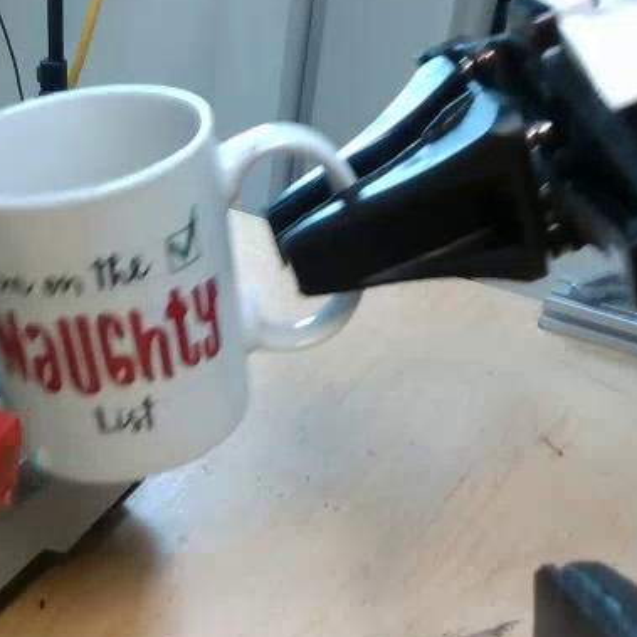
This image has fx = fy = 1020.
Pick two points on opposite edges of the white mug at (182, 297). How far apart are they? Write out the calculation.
True span: about 11.2 cm
Edges: (106, 86), (231, 430)
Span in the image = sqrt((231 - 106)^2 + (430 - 86)^2) = 366 px
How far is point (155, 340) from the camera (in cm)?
28.2
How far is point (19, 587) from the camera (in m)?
0.407
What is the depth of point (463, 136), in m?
0.284
